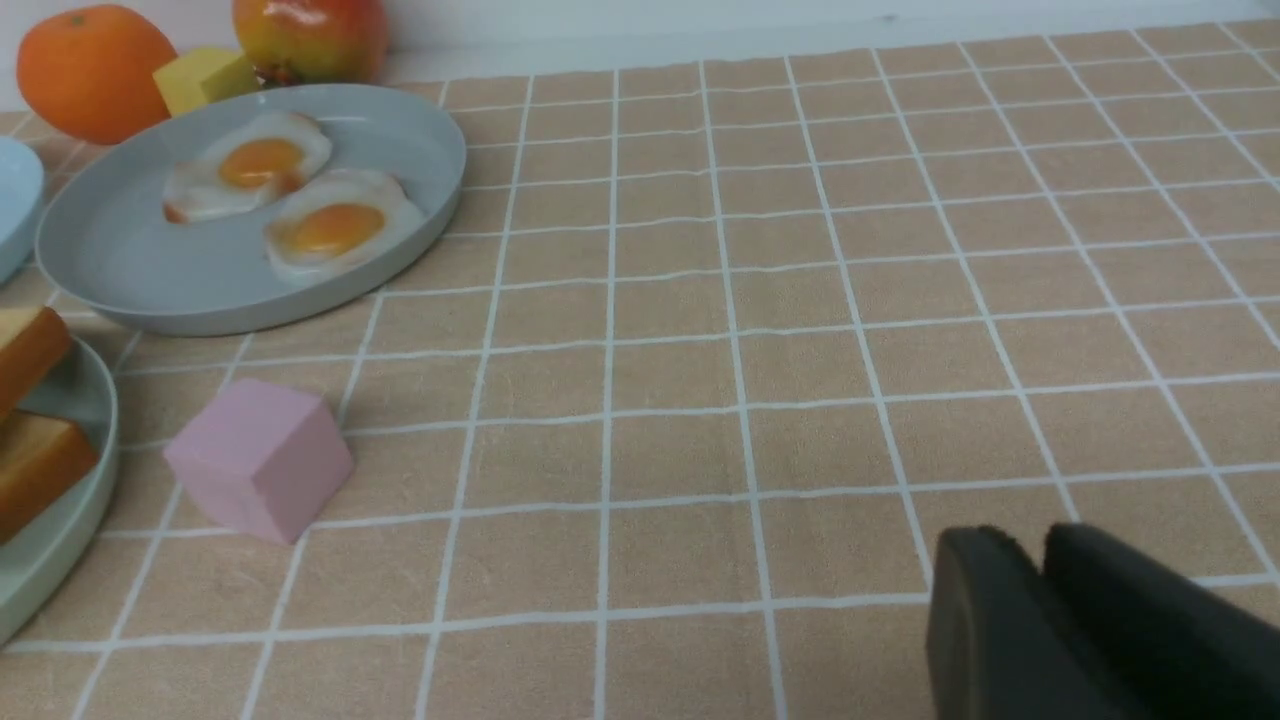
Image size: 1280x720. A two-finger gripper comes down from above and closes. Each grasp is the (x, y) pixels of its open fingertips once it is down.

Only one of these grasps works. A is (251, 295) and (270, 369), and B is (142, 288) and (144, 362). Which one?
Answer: A

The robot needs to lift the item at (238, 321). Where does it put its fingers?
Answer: [[251, 295], [279, 367]]

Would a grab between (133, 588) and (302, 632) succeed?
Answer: No

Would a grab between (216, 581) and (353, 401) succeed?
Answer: Yes

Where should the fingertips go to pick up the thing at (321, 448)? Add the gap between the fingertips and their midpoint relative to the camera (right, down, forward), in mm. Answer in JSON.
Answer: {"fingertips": [[215, 570], [340, 405]], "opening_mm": 70, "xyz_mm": [-121, 34, 293]}

